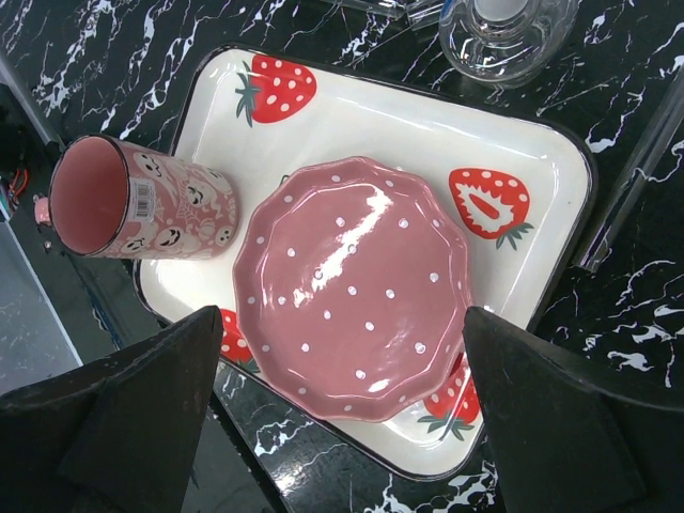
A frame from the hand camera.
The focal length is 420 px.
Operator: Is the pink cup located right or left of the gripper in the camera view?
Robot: Left.
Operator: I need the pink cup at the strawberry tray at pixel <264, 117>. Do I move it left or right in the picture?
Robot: Right.
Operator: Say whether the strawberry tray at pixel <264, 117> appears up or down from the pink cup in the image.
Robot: Up.
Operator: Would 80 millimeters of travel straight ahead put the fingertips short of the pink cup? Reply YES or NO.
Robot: YES.
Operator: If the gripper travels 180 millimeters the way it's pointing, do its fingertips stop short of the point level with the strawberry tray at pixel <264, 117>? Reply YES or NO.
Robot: YES.
